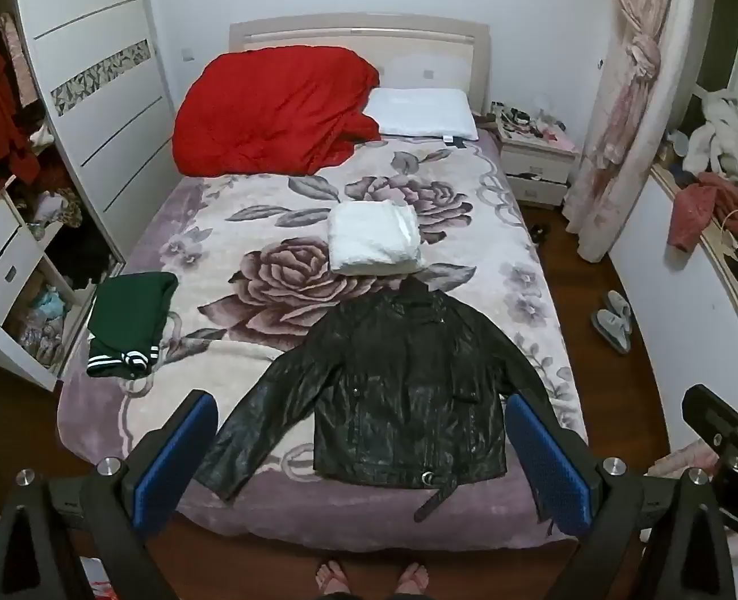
Question: Is pixel (183, 56) less than 70 centimetres out from the lens? (Y/N)
Answer: N.

Question: Is the black leather jacket located at (403, 392) less than 40 centimetres out from the lens? (Y/N)
Answer: N.

Question: Is the red duvet located at (272, 109) less than 99 centimetres out from the lens? (Y/N)
Answer: N.

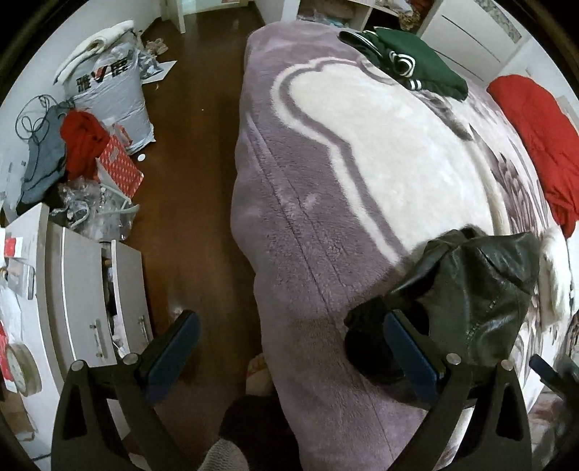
Question: Is the dark floor located at (195, 182) less than 30 centimetres out from the lens? (Y/N)
Answer: N.

Question: Is pixel (219, 280) less than 100 centimetres out from the lens? (Y/N)
Answer: Y.

Question: Is pixel (305, 100) less than 20 centimetres out from the lens? (Y/N)
Answer: N.

